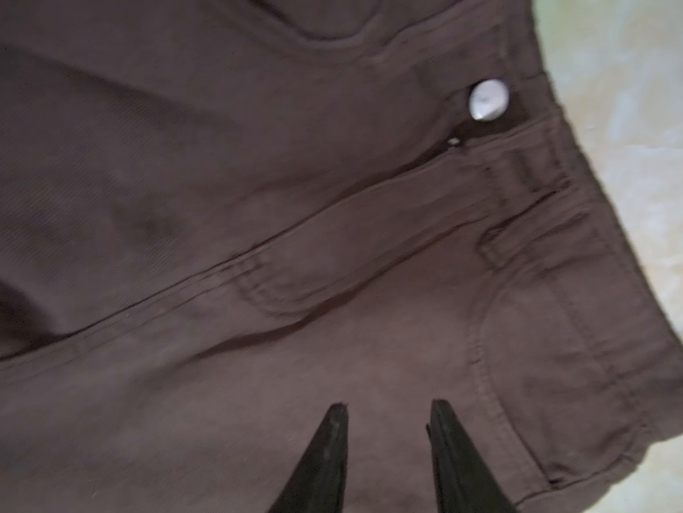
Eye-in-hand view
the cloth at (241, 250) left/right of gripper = left
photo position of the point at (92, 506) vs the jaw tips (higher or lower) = lower
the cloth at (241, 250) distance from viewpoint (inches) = 5.9
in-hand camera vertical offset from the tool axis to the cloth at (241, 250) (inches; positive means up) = 1.0
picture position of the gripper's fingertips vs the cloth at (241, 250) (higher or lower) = lower
